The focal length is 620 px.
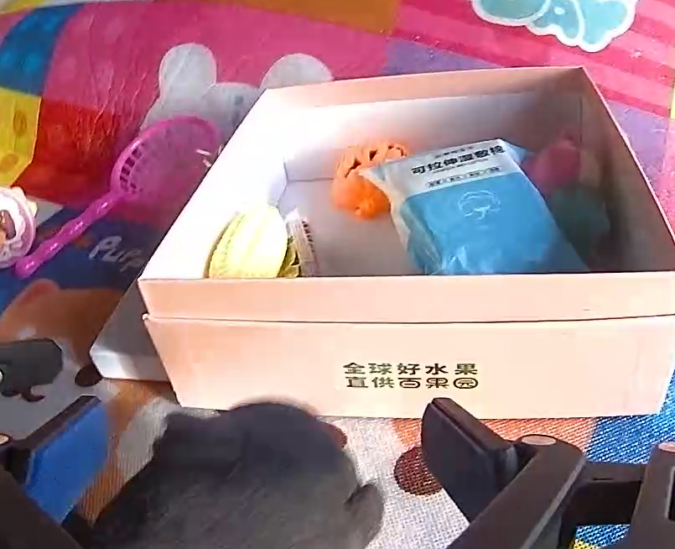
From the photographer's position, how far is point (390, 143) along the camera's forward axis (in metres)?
0.366

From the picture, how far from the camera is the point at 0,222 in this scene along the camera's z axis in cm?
36.2

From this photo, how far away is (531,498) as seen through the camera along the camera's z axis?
8.0cm

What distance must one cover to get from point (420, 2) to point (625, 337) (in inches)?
11.04

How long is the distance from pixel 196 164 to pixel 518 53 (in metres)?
0.225

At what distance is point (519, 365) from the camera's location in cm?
21.0

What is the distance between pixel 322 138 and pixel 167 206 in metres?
0.113

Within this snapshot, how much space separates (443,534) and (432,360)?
6.0cm

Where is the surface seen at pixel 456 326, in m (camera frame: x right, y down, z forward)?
(0.039, 0.017, 0.204)

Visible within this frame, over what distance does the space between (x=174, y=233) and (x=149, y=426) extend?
3.25 inches

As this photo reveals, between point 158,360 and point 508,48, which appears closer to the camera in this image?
point 158,360

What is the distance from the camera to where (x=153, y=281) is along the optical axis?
0.715 ft

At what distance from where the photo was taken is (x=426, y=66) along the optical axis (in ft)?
1.291

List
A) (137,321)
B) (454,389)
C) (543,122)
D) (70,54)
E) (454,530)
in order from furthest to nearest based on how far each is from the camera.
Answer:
(70,54) > (543,122) > (137,321) > (454,389) > (454,530)

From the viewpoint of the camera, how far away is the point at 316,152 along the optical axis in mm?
378

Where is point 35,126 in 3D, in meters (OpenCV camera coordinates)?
(-0.261, -0.130, 0.492)

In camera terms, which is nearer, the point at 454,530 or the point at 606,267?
the point at 454,530

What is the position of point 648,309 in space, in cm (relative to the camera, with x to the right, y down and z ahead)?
(10.3, 1.2, 19.0)

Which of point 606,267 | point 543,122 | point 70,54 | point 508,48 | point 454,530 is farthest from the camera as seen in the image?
point 70,54

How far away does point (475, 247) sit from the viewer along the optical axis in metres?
0.255

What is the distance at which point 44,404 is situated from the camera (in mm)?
266

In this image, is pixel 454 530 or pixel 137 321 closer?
pixel 454 530

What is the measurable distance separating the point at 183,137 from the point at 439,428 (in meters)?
0.337
